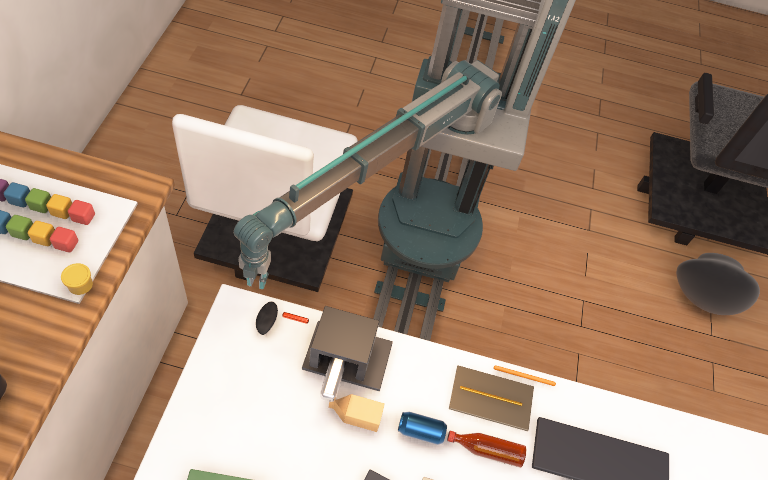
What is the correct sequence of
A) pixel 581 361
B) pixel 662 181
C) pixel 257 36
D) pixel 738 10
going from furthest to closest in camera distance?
pixel 738 10 > pixel 257 36 > pixel 662 181 > pixel 581 361

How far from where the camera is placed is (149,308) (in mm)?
2310

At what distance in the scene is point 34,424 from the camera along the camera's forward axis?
1.669 meters

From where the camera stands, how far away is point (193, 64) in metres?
3.482

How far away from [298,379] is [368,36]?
2446mm

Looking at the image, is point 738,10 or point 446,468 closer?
point 446,468

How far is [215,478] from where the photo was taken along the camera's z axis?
63.37 inches

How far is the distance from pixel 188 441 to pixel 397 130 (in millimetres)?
986

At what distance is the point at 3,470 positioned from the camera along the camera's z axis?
1.601 m

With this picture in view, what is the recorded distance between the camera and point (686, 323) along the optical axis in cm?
295.9

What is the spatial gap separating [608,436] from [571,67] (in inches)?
99.50

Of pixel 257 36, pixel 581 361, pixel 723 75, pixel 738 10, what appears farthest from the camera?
pixel 738 10

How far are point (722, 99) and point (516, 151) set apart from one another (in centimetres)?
138.2

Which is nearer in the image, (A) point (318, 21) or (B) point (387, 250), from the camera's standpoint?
(B) point (387, 250)

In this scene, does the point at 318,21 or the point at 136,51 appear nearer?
the point at 136,51

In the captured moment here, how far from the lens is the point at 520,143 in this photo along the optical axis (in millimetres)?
2209

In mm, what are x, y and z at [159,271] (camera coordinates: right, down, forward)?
(-760, 107, 2309)

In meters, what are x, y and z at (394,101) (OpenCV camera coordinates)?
(0.054, -0.712, 3.504)

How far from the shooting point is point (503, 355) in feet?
9.086

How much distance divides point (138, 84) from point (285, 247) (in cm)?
127.4

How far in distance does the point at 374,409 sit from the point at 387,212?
1189 millimetres

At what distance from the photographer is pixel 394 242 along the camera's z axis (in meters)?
2.724

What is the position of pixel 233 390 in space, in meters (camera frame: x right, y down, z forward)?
(-0.396, 0.396, 1.794)
